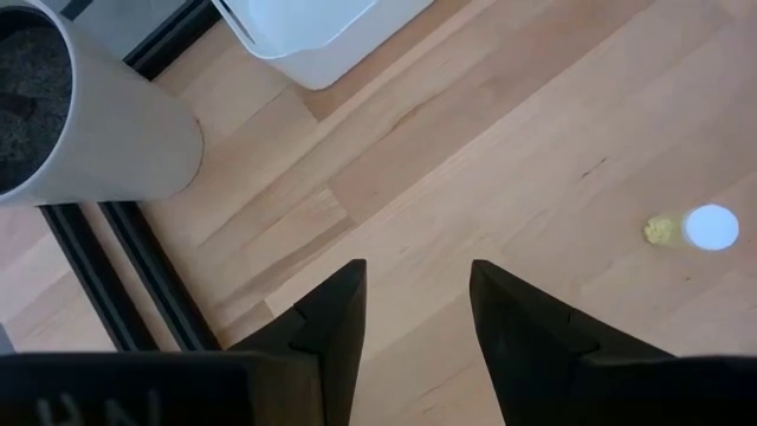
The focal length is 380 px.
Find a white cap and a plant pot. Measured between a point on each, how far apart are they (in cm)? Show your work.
White cap: pixel (711, 223), depth ≈ 22.1 cm
Plant pot: pixel (114, 148), depth ≈ 25.7 cm
Offset across the image ≈ 37.7 cm
Depth offset = 25.7 - 22.1 = 3.6 cm
Straight-line distance = sqrt(offset across the image^2 + depth offset^2) = sqrt(37.7^2 + 3.6^2) = 37.9 cm
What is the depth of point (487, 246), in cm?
30.4
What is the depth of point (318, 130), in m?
0.336
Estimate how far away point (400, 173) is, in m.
0.320
